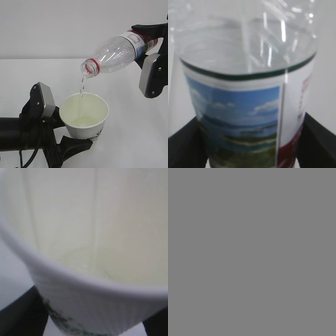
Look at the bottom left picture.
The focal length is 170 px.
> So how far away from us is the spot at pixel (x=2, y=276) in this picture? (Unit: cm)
23.1
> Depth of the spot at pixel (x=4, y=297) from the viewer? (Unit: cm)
21.2
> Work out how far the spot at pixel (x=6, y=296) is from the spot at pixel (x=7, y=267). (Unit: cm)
4.4
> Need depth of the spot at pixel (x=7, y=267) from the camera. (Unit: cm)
24.0
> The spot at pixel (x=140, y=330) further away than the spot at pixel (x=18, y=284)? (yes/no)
no
